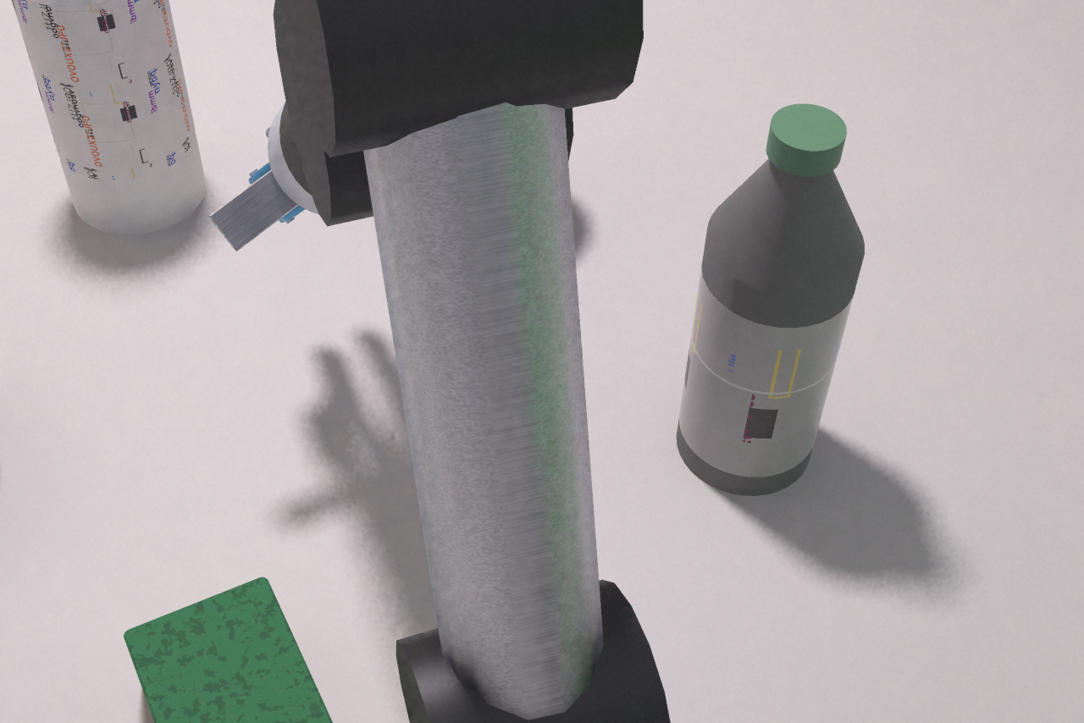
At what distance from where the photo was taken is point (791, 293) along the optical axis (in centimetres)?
56.7

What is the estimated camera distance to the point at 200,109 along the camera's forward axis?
2.827 ft

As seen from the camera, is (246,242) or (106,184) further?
(106,184)

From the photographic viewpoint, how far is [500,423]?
0.364 metres

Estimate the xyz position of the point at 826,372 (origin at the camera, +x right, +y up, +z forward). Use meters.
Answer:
(0.127, -0.005, 0.619)

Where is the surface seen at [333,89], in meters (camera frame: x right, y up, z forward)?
(-0.045, 0.059, 0.298)

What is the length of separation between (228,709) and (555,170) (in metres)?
0.302

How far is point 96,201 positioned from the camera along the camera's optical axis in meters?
0.768

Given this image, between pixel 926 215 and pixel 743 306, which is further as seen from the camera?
pixel 926 215

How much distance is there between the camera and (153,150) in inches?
29.48

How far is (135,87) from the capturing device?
2.352 ft

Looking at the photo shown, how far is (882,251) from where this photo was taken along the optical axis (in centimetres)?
78.8

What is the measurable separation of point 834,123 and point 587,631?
0.795 ft

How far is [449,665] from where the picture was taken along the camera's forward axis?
0.427 metres

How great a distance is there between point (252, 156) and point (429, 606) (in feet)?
1.107

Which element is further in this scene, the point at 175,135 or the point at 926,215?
the point at 926,215

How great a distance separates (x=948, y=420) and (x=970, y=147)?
22.7cm
